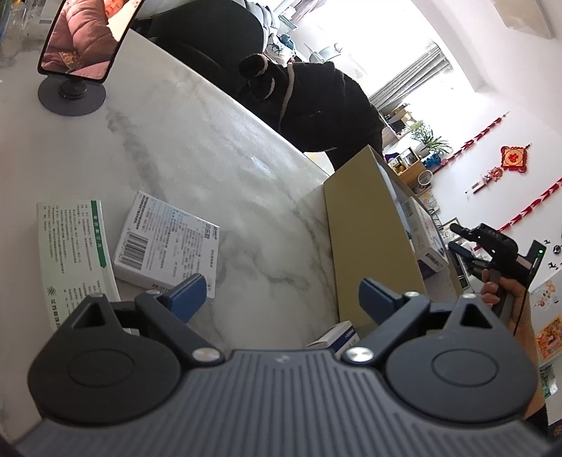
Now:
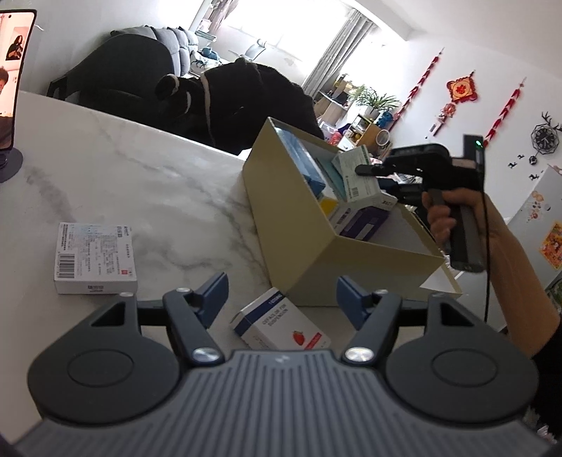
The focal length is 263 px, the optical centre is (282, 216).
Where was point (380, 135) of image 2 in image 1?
[424, 175]
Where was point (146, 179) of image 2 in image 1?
[241, 168]
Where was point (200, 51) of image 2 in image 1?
[279, 36]
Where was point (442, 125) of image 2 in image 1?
[484, 186]
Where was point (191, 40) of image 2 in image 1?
[274, 22]
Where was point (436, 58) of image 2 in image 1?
[499, 119]
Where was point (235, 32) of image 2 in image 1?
[315, 28]
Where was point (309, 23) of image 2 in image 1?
[389, 44]
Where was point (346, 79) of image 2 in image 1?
[407, 109]
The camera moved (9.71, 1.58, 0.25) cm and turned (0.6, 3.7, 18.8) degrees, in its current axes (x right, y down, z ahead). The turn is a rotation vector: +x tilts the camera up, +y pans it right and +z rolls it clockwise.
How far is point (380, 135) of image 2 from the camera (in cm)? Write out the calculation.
Match in image 1: (424, 175)
Lens distortion: too large to triangulate
Depth ≈ 316.6 cm
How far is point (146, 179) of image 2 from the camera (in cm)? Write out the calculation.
Match in image 1: (241, 168)
Lens distortion: too large to triangulate
Depth ≈ 32.6 cm
